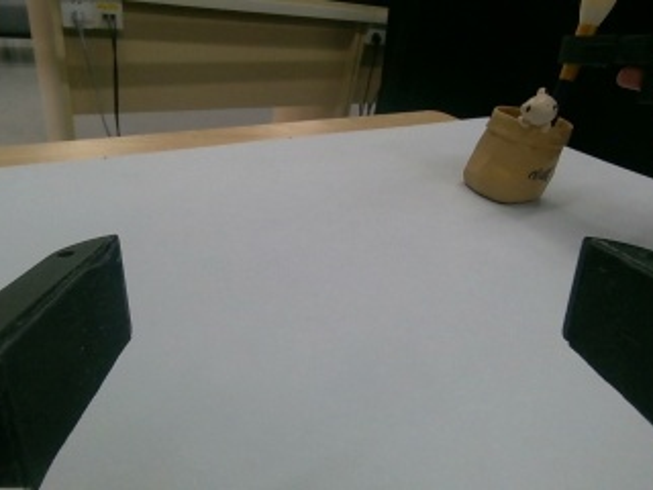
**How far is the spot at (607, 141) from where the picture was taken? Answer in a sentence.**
The camera is separated from the spot at (607, 141) by 94.4 cm.

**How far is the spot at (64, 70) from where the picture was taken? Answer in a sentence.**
The camera is separated from the spot at (64, 70) by 133.8 cm.

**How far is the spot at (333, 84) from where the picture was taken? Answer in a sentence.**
The camera is separated from the spot at (333, 84) by 197.5 cm.

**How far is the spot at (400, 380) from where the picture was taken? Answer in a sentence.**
The camera is separated from the spot at (400, 380) by 22.5 cm.

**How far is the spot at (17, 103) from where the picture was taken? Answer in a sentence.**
The camera is separated from the spot at (17, 103) by 234.5 cm.

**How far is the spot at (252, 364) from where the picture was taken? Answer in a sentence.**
The camera is separated from the spot at (252, 364) by 21.7 cm.

